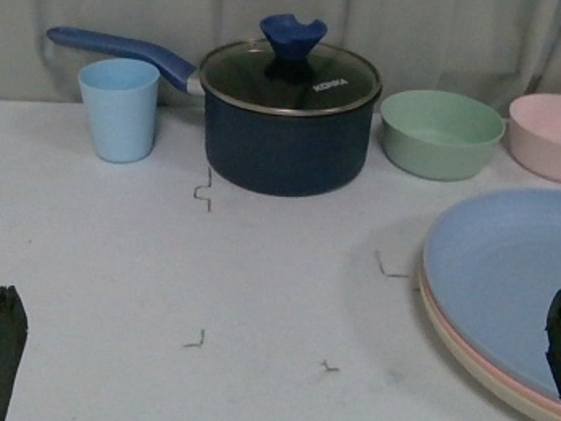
depth of the surface at x=389, y=194 - 23.9 inches
camera proximity the surface at x=384, y=333 vs the surface at x=263, y=100 - The surface at x=384, y=333
lens-to-surface at x=68, y=358 distance - 16.4 inches
